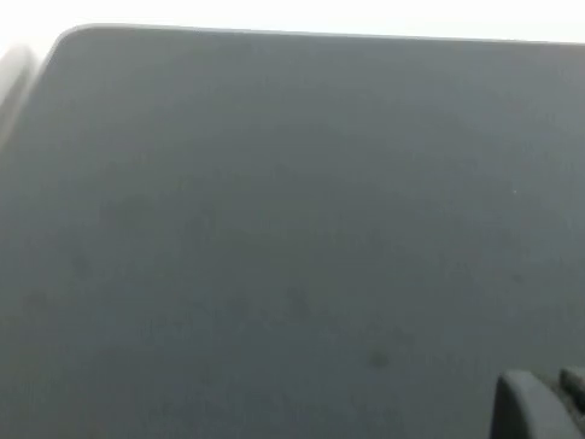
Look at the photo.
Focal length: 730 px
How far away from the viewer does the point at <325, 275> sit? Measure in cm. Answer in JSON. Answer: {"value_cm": 35.1}
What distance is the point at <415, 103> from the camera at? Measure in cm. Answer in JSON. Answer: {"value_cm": 48.5}
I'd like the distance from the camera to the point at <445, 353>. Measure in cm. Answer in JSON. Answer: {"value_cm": 31.7}
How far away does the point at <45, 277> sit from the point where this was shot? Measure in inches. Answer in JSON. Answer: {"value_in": 13.3}
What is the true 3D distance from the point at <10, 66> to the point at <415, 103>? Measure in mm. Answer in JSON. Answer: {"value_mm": 276}
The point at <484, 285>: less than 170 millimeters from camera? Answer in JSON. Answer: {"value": false}
